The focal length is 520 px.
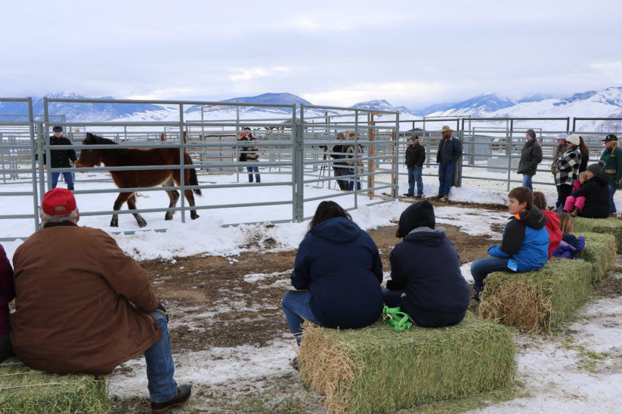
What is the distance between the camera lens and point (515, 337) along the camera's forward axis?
441 centimetres

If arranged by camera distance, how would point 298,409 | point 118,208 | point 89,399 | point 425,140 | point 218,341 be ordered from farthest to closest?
point 425,140
point 118,208
point 218,341
point 298,409
point 89,399

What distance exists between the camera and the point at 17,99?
277 inches

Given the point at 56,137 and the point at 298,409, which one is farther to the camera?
the point at 56,137

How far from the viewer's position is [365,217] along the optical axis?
985 centimetres

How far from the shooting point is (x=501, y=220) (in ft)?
33.5

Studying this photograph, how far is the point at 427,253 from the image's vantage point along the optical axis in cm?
330

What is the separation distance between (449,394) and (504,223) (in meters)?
7.15

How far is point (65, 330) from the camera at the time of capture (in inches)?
102

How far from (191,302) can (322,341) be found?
243 centimetres

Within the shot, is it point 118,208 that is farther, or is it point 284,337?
point 118,208

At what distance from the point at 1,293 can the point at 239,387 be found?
1.55 meters

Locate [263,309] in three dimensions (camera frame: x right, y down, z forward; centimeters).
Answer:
(-46, 99, 509)

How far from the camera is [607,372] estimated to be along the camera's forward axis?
3.66 m

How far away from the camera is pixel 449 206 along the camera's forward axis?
1234cm

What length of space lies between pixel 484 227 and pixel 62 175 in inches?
419

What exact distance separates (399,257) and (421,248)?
0.49 ft

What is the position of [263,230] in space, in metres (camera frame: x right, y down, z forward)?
(-0.73, 0.36, 8.00)

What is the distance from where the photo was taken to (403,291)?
3565 millimetres

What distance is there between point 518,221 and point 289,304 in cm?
230

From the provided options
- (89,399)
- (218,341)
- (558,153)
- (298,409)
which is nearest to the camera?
(89,399)

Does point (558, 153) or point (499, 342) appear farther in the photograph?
point (558, 153)

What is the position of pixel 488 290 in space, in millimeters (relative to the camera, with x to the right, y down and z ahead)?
(1637, 770, 4820)
